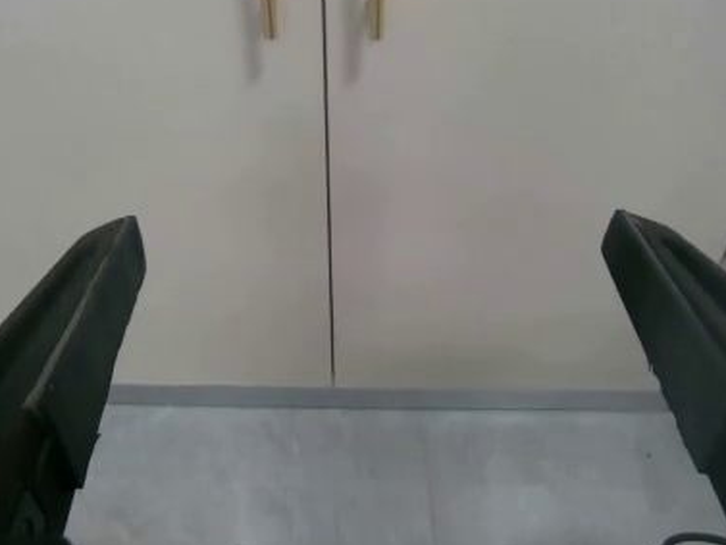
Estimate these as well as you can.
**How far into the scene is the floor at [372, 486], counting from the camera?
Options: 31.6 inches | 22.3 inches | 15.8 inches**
31.6 inches

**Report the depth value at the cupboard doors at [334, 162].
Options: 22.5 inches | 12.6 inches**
22.5 inches

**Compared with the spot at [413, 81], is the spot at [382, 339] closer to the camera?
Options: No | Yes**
No

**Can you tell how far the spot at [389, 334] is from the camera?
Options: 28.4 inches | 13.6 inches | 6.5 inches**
28.4 inches

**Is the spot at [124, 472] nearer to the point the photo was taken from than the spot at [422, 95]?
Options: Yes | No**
No

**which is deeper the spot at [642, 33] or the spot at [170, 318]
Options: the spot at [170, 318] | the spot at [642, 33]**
the spot at [170, 318]

